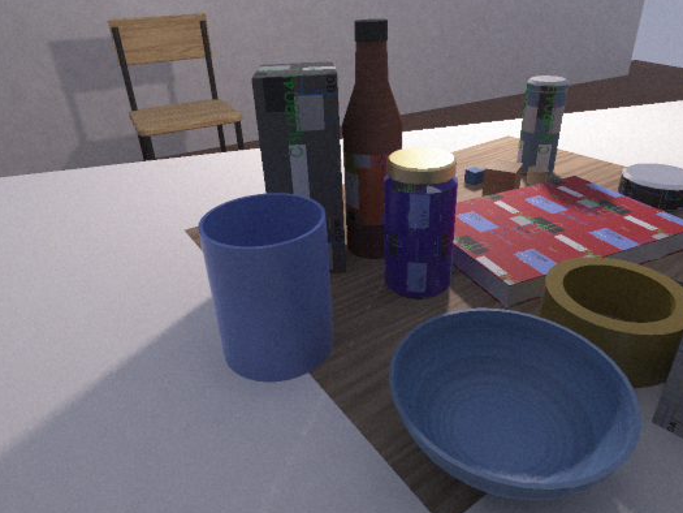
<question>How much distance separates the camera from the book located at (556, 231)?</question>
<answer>496 millimetres</answer>
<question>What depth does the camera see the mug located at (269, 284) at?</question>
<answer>322 millimetres</answer>
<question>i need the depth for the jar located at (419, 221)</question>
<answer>400 millimetres</answer>
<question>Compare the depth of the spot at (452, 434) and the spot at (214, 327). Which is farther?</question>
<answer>The spot at (214, 327)</answer>
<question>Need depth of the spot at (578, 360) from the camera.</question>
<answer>320 millimetres</answer>
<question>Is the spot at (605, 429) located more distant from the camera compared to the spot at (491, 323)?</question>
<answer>No</answer>
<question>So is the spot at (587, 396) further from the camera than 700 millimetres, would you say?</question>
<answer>No</answer>
